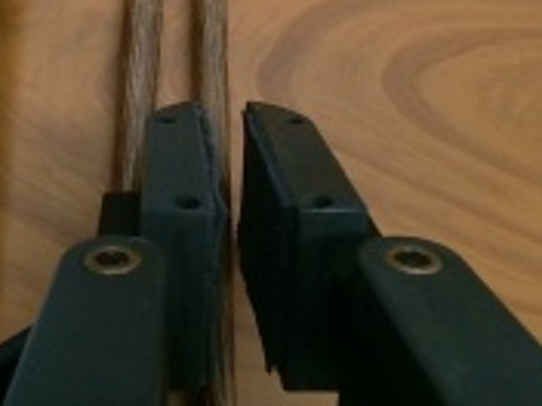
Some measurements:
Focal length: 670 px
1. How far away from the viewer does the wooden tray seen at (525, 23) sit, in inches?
roughly 6.0 inches
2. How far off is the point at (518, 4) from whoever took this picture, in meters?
roughly 0.152 meters
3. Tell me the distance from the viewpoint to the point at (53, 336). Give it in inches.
roughly 2.3 inches
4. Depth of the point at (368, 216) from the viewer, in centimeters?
roughly 7.8 centimeters
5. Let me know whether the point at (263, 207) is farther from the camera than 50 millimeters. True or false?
true
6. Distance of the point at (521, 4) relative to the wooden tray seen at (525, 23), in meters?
roughly 0.005 meters
